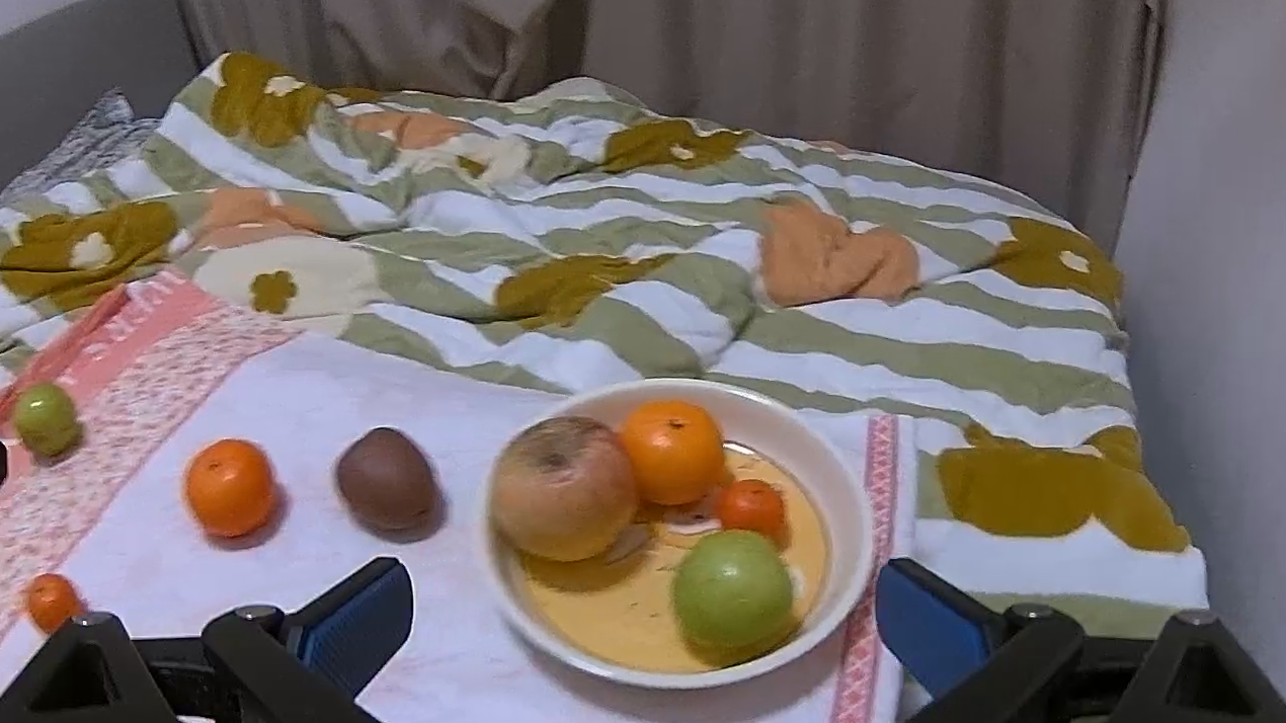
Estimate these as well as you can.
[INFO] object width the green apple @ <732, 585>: 53 millimetres
